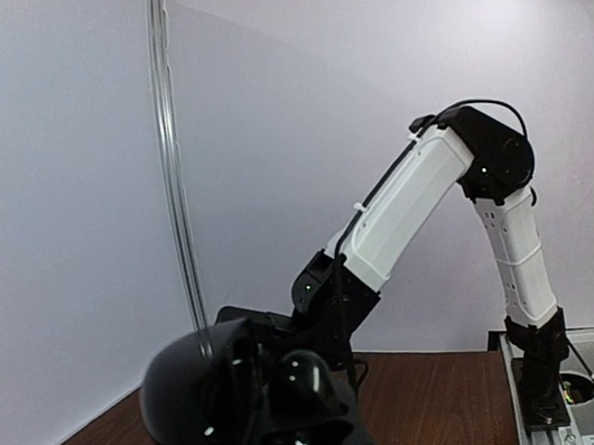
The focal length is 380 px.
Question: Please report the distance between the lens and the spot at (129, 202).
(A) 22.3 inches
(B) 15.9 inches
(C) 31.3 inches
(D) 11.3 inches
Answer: C

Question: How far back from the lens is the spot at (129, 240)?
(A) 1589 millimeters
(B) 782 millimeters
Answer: B

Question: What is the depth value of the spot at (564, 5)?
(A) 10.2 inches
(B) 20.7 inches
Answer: B

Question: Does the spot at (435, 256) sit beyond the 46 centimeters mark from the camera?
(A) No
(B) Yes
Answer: B

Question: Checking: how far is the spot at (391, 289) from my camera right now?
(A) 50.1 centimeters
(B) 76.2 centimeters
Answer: B

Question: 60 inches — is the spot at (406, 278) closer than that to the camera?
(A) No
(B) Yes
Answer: B

